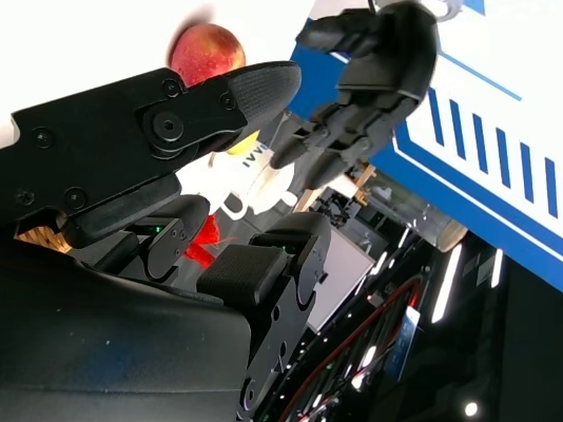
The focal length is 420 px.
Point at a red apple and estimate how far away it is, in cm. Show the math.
Location: (206, 52)
Edge pixels: (171, 63), (236, 39)
Span in pixels = sqrt((236 - 171)^2 + (63 - 39)^2) = 69 px
Physical span: about 6.4 cm
Distance from the camera = focal length * physical span / span in pixels = 420 * 6.4 / 69 = 39.0 cm
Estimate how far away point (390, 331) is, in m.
5.132
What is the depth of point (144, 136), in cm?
7.7
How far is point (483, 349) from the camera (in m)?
3.845
